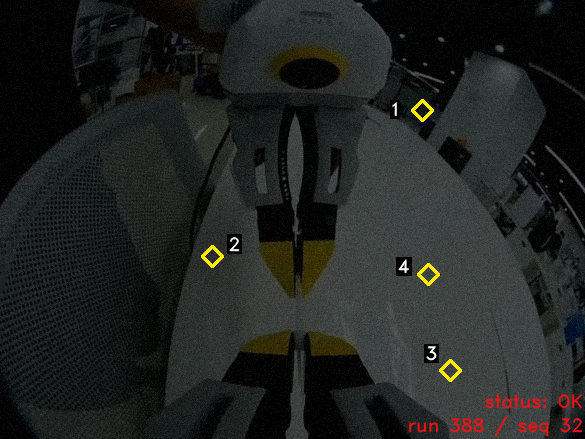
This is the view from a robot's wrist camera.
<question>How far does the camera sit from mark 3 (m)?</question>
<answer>0.19 meters or so.</answer>
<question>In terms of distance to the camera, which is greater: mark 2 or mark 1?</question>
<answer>I think mark 1.</answer>
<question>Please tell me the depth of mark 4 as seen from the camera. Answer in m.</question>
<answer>Estimated at 0.31 meters.</answer>
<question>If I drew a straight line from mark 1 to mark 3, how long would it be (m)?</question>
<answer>5.63 meters or so.</answer>
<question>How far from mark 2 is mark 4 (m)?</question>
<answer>approx 0.35 meters</answer>
